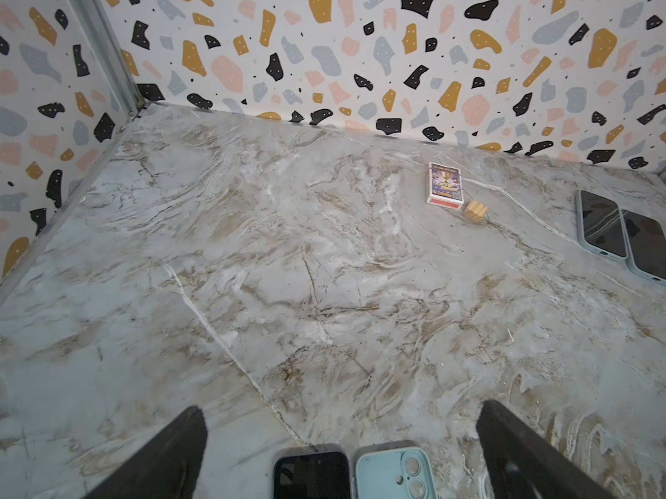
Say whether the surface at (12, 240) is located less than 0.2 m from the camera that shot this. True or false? false
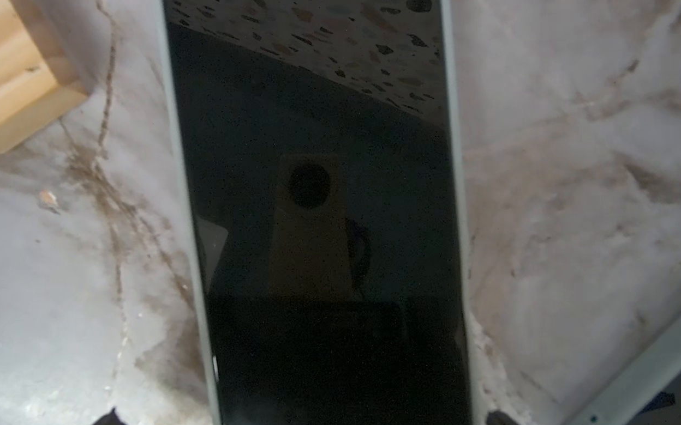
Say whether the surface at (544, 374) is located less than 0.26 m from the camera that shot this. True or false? true
